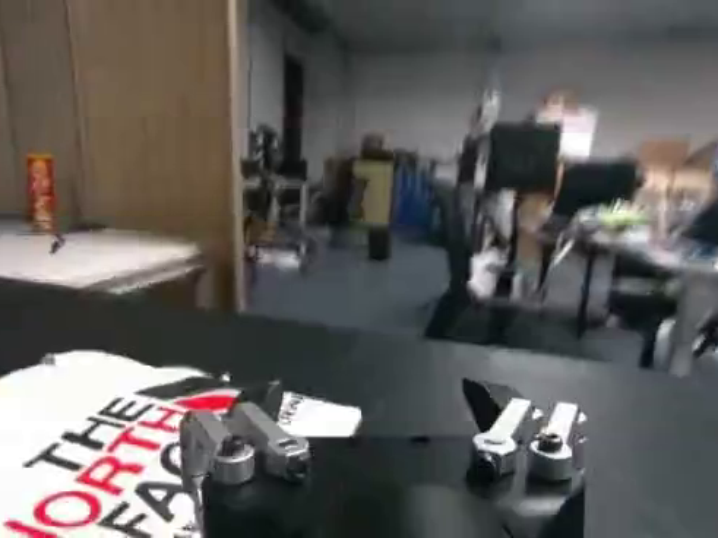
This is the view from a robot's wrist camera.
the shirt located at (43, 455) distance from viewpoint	30.6 cm
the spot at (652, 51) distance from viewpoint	640.1 cm
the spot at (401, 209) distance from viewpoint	703.0 cm
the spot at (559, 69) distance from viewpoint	677.4 cm
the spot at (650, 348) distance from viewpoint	233.1 cm
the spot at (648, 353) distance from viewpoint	234.2 cm
